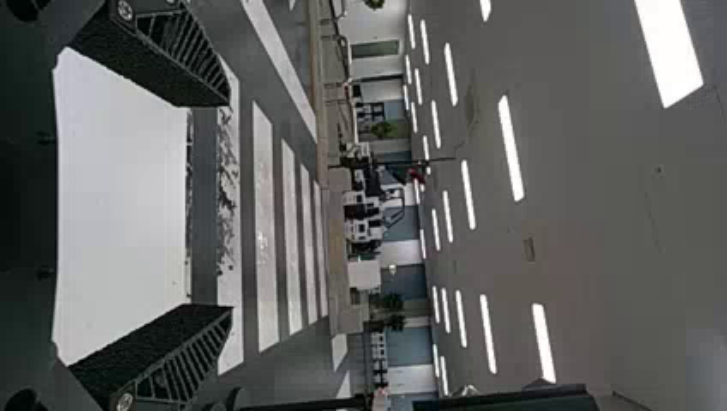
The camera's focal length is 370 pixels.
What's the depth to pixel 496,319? 19 ft
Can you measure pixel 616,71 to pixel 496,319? 14 ft
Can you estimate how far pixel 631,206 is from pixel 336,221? 19 ft
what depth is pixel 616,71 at 8 ft
